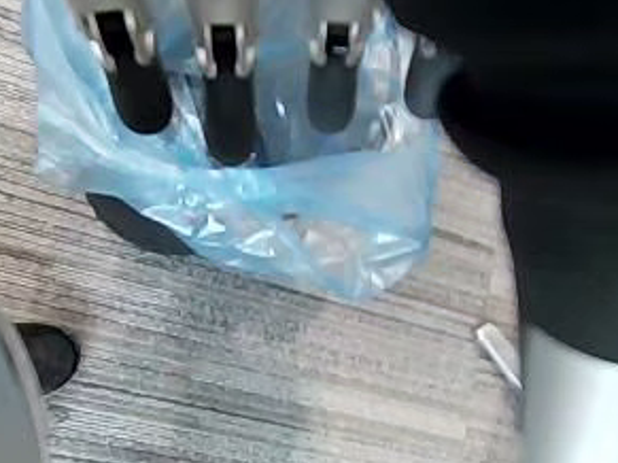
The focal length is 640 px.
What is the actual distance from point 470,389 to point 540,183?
630 millimetres

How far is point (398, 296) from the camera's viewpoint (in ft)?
2.074

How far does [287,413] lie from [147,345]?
141 millimetres

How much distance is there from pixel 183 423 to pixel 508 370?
0.317 m

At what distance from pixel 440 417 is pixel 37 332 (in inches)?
15.01

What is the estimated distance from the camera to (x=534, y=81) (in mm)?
48

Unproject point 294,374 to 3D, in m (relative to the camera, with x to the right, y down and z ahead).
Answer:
(-0.013, 0.132, 0.584)

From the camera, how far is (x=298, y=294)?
59.8cm

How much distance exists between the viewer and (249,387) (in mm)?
567

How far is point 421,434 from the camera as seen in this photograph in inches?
24.28

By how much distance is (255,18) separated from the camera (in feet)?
0.480

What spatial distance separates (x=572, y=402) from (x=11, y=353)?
139 mm

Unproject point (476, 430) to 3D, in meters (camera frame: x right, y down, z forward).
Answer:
(0.168, 0.199, 0.637)

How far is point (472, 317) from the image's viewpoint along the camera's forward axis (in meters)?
0.657

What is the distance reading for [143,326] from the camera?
54.4 cm

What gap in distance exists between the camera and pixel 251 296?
583 mm

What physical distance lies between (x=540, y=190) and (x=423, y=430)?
60.7 cm

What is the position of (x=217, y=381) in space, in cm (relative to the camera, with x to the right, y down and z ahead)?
(-8.0, 13.2, 55.8)
